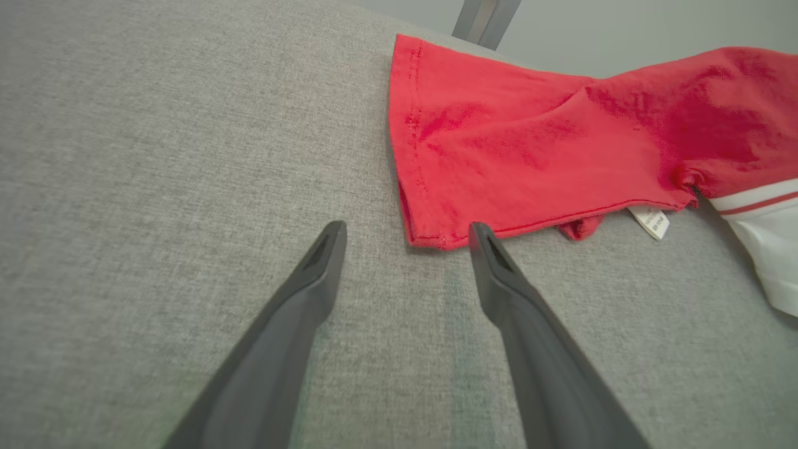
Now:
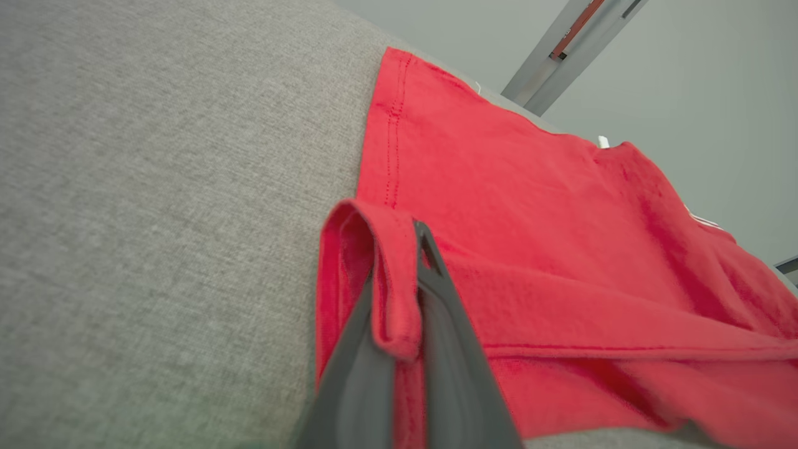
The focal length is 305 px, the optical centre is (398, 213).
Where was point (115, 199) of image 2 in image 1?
[79, 132]
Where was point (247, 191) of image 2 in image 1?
[182, 114]
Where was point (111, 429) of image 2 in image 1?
[98, 264]
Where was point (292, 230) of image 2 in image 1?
[223, 136]
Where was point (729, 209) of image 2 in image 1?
hidden
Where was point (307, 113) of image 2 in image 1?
[228, 57]
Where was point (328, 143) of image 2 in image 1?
[249, 75]
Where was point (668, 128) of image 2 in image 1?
[618, 36]
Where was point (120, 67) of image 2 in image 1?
[66, 48]
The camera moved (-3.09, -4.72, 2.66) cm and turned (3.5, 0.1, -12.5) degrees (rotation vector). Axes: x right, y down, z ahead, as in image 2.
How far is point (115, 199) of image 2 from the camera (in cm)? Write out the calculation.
Match in image 1: (79, 132)
Lens distortion: too large to triangulate
Depth: about 8.8 cm
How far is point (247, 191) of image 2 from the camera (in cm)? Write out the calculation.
Match in image 1: (182, 114)
Lens distortion: small
With the camera's turn undone = (182, 114) rotated by (-3.5, -0.1, 12.5) degrees = (210, 91)
Disparity in y = 91 - 191 = -100 px
Pixels from centre = 91 - 213 = -122 px
Depth = (focal length * move down - pixels from centre * move ahead) / disparity = (305 * (-4.72) - (-122) * 2.66) / (-100) = (-1439.6 - (-324.52)) / (-100) = -1115.08 / (-100) = 11.2 cm
